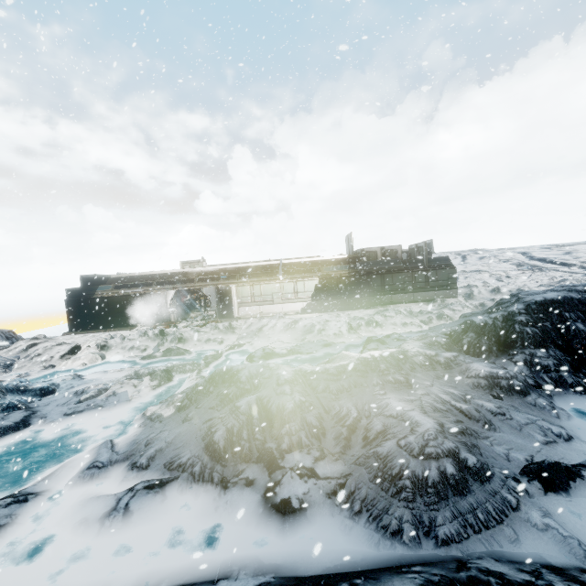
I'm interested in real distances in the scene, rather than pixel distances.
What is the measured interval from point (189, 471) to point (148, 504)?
95cm

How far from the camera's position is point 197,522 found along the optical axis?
18.3 ft

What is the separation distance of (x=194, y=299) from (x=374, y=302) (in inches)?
778

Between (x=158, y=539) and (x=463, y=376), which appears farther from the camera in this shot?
(x=463, y=376)

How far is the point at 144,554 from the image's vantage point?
201 inches

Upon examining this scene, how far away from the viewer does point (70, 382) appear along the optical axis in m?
14.0

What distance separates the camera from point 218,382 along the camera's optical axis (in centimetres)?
948

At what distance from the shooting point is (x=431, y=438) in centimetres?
588

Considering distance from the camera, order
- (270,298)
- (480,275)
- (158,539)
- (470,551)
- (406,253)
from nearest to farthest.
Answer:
1. (470,551)
2. (158,539)
3. (270,298)
4. (480,275)
5. (406,253)

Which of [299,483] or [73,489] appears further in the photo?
[73,489]

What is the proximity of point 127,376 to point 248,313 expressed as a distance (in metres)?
11.8

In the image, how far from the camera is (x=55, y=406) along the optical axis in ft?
36.8

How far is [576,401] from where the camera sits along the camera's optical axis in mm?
8633

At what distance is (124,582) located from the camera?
4.55 meters

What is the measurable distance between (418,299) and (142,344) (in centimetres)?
2105

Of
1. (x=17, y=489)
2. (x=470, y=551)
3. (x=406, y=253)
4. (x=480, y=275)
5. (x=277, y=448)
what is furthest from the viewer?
(x=406, y=253)

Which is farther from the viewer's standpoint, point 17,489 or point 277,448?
point 17,489

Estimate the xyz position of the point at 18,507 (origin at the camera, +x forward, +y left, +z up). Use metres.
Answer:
(6.07, 5.69, -4.45)

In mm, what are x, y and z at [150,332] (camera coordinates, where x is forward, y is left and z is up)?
(20750, 10083, -2821)

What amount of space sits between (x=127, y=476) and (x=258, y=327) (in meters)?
14.0

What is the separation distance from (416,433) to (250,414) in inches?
154

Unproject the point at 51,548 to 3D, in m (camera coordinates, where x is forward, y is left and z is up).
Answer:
(5.36, 4.41, -4.68)

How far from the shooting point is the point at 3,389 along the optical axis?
11781 millimetres
